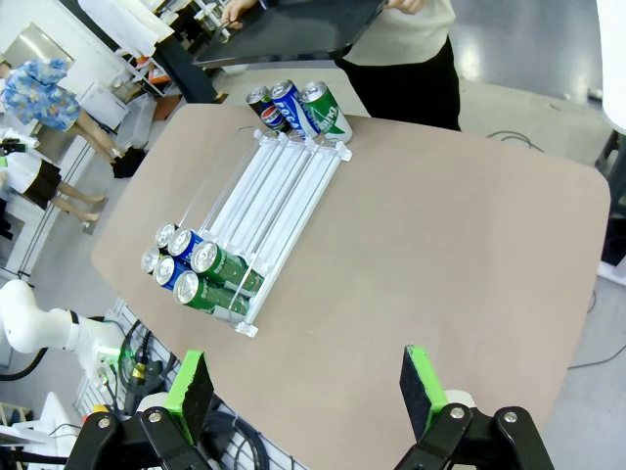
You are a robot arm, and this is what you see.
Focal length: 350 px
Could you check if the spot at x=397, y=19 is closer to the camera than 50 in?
Yes
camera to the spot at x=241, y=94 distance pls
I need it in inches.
Roughly 101.2 in
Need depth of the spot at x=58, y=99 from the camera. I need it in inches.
Roughly 82.0 in
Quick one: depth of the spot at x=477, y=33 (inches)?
Roughly 71.0 in
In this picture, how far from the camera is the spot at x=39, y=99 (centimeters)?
Roughly 194.3 cm
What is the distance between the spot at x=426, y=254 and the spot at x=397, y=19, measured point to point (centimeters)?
Roughly 47.7 cm
